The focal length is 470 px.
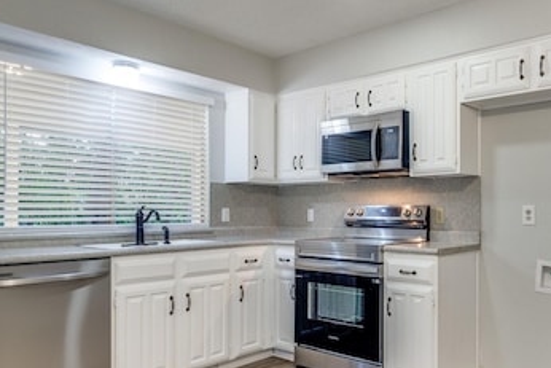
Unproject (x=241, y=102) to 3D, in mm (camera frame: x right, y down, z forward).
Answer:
(-268, -699, 4284)

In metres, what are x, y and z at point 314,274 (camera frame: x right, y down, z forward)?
(0.30, 0.66, 3.44)

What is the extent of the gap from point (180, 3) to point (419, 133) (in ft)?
6.00

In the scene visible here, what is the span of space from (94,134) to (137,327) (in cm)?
143

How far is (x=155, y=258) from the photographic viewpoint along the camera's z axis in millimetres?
3207

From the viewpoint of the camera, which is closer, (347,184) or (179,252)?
(179,252)

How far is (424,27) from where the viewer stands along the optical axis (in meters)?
3.28

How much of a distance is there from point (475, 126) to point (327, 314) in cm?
172

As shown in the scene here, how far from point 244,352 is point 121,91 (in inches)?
85.4

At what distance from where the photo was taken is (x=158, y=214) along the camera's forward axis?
12.8 ft

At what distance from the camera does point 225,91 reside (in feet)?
14.3

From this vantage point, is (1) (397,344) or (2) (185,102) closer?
(1) (397,344)

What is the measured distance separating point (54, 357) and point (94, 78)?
6.23ft

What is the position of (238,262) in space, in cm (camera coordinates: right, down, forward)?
(-26, 59, 364)

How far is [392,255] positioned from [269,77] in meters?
2.17

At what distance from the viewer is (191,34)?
151 inches

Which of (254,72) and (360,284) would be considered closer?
(360,284)

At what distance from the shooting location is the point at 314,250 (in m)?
3.46

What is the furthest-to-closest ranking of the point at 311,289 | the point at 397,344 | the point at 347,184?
1. the point at 347,184
2. the point at 311,289
3. the point at 397,344

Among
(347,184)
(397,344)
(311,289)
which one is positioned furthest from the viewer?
(347,184)

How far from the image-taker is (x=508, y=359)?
2.98 m

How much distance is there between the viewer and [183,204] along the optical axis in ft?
13.7

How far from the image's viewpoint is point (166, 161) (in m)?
4.09
